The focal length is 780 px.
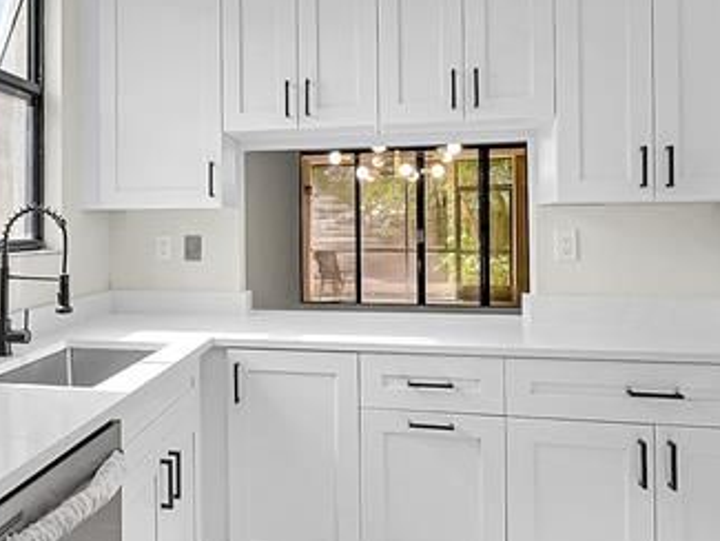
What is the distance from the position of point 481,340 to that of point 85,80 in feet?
5.98

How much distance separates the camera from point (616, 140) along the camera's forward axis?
2.94m

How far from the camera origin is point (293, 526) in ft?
8.98

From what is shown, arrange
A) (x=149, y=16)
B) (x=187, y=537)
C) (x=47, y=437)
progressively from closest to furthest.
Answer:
(x=47, y=437), (x=187, y=537), (x=149, y=16)

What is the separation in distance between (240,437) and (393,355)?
60cm

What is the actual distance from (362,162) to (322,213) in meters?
0.27

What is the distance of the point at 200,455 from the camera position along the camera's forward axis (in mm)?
2654

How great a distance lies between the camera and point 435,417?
2.69 metres

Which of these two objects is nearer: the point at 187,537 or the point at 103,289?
the point at 187,537

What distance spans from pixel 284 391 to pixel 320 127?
3.29ft

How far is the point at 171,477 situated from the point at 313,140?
57.7 inches

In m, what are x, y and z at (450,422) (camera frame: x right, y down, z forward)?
(0.26, 0.49, 2.69)

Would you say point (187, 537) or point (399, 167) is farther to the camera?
point (399, 167)

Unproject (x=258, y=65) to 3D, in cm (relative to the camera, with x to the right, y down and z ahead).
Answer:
(-41, -80, 297)

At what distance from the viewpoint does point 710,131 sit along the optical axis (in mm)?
2934

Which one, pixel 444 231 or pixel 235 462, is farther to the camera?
pixel 444 231

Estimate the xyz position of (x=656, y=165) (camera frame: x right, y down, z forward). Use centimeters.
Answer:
(96, -37, 293)

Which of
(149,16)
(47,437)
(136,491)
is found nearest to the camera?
(47,437)

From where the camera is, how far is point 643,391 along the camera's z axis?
2.65m

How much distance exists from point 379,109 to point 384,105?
22 millimetres

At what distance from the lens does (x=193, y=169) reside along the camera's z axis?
9.81 ft

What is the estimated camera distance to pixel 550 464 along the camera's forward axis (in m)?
2.69

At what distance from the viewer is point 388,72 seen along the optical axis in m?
2.94
